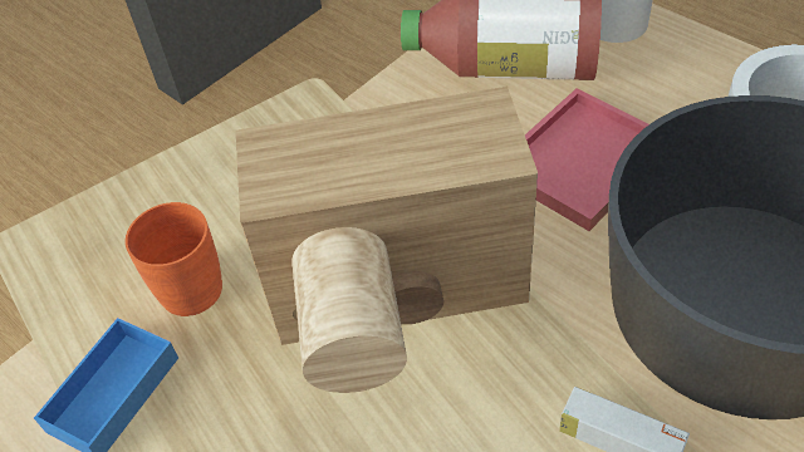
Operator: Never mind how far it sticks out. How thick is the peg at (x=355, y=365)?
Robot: 5 centimetres
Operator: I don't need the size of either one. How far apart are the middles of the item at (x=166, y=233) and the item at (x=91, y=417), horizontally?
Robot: 8 centimetres
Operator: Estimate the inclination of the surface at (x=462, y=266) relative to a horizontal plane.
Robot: 90 deg
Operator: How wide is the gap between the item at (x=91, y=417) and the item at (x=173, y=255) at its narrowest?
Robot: 2 centimetres
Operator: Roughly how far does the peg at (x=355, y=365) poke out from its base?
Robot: 7 centimetres
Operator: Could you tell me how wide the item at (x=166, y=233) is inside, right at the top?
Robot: 5 centimetres
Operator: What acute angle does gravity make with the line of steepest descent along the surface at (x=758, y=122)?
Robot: 6 deg
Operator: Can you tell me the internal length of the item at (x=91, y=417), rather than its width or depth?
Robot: 7 centimetres
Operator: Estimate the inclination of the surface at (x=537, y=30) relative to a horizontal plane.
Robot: 49 deg
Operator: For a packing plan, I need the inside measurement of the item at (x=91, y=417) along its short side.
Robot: 4 centimetres
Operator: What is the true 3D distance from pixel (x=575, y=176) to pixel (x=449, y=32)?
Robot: 14 centimetres
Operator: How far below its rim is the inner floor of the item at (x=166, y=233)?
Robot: 6 centimetres
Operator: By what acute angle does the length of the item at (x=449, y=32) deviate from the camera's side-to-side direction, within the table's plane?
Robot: 7 deg
